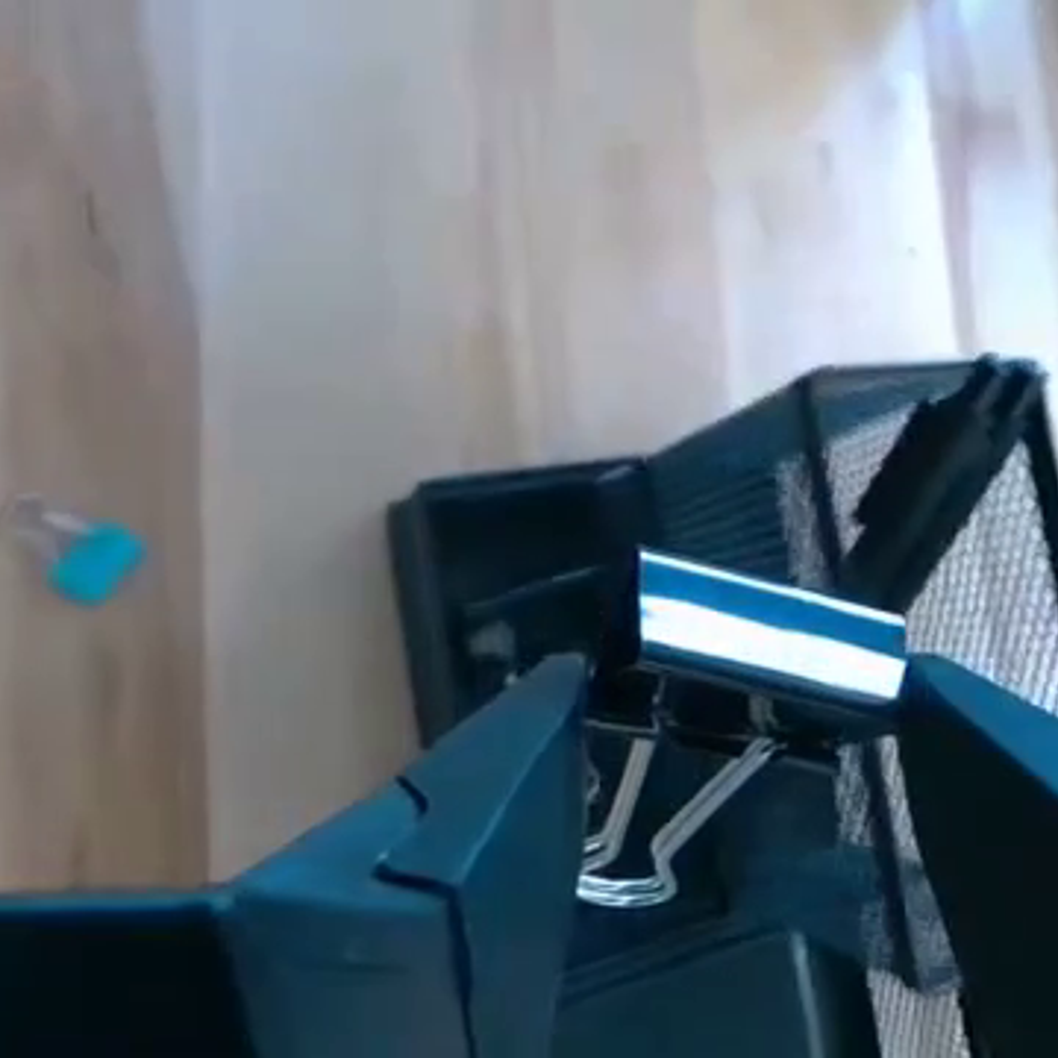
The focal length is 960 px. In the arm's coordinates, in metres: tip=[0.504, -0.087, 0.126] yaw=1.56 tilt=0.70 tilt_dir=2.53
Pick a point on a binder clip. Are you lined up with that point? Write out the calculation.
Binder clip: pixel (736, 662)
Spot straight below the gripper: (757, 691)
Gap right in the image ≈ -0.010 m
Gap up in the image ≈ 0.002 m
Image right, in the arm's axes = (cos(yaw), sin(yaw)) = (cos(1.56), sin(1.56)) = (0.011, 1.000)
Image up, in the arm's axes = (-sin(yaw), cos(yaw)) = (-1.000, 0.011)
Move = gap right * image right + gap up * image up = -0.010 * (0.011, 1.000) + 0.002 * (-1.000, 0.011) = (-0.002, -0.010) m
Target = tip + move = (0.504, -0.087) + (-0.002, -0.010) = (0.502, -0.097) m
Distance to move = sqrt((-0.002)^2 + (-0.010)^2) = 0.010 m
Lined up (within 0.02 m)? 0.010 < 0.02, so yes
